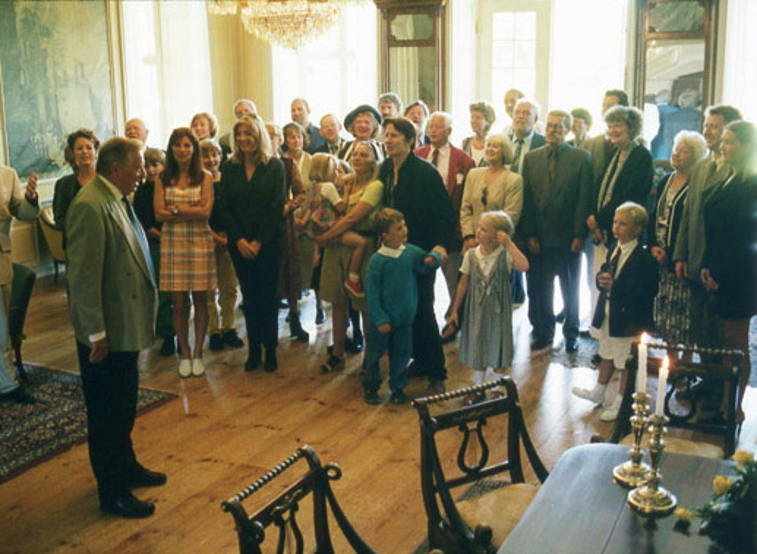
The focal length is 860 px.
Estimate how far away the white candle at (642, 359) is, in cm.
226.8
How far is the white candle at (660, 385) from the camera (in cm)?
216.4
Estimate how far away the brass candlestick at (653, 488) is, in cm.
224.4
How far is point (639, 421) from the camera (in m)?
2.363
